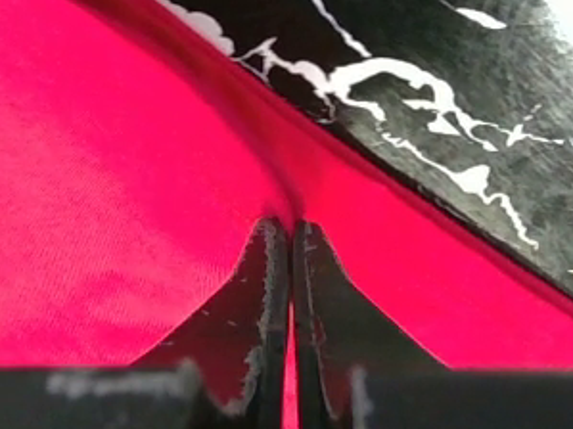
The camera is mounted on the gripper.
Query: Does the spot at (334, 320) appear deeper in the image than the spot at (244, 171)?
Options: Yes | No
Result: No
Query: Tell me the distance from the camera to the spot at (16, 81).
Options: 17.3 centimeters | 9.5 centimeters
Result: 17.3 centimeters
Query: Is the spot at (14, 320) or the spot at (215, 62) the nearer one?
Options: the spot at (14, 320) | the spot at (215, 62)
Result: the spot at (215, 62)
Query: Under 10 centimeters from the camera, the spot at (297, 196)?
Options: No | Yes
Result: No
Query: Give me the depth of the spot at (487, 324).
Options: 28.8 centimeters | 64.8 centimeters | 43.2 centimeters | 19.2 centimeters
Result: 19.2 centimeters
